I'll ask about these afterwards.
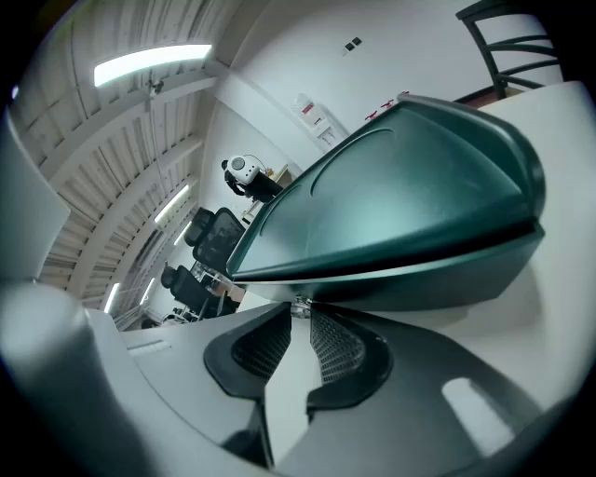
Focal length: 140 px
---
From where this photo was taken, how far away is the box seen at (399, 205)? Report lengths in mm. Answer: 38mm.
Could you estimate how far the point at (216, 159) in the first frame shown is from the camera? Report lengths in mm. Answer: 2715mm.
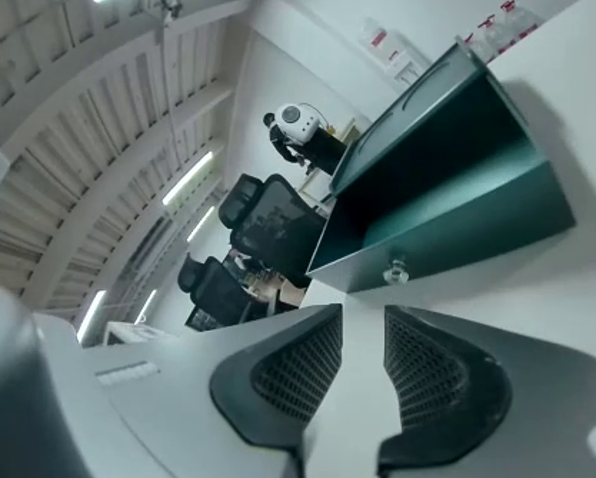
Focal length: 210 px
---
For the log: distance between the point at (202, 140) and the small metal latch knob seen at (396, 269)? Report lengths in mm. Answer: 4659mm.
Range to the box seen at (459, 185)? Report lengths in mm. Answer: 154mm.
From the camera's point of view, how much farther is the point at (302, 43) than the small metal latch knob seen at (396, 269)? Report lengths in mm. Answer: 1676mm.
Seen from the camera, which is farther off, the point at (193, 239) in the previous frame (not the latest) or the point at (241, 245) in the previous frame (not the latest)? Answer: The point at (193, 239) in the previous frame (not the latest).
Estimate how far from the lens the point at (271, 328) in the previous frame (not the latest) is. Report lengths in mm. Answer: 79mm.
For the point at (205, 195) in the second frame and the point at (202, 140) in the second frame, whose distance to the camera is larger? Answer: The point at (205, 195) in the second frame.
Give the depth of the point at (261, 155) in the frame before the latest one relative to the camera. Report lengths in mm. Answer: 2343mm.
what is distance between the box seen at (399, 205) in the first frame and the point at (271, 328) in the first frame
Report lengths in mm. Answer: 93mm.
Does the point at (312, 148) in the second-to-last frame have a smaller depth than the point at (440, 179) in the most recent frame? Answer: Nope.
